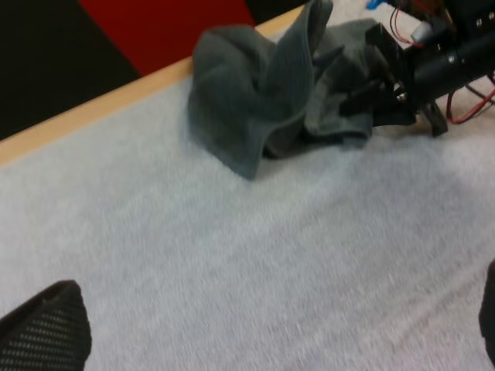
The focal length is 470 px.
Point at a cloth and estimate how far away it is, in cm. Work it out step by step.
Location: (265, 96)
Edge pixels: (189, 115), (375, 62)
Size in the image = sqrt((375 - 189)^2 + (115 - 62)^2) = 193 px
Physical size ≈ 23.2 cm
Distance from the camera = focal length * physical size / size in the image = 470 * 23.2 / 193 = 56.5 cm
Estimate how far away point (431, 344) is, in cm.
41.5
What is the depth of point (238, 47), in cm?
57.9
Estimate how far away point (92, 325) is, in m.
0.43
